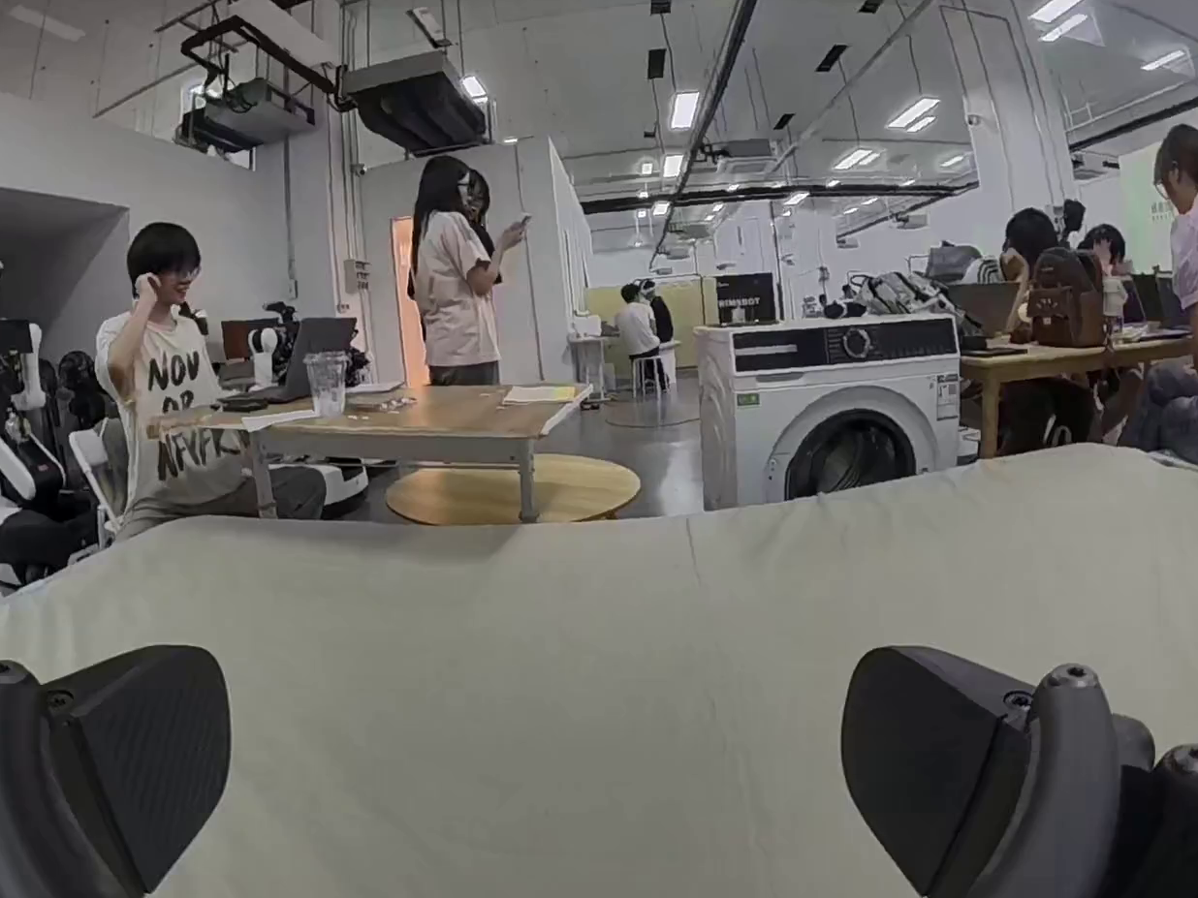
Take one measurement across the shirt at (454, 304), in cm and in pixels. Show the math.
Physical size: about 65.8 cm
Edge pixels: (448, 212), (458, 365)
Size in pixels = sqrt((458 - 448)^2 + (365 - 212)^2) = 153 px
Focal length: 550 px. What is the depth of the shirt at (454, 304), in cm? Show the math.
Distance from the camera = focal length * physical size / size in pixels = 550 * 65.8 / 153 = 236.5 cm
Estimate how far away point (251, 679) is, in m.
0.441
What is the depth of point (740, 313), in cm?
705.2
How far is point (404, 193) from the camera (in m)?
6.172
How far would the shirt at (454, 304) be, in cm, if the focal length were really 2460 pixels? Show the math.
Distance from the camera = focal length * physical size / size in pixels = 2460 * 65.8 / 153 = 1058.0 cm
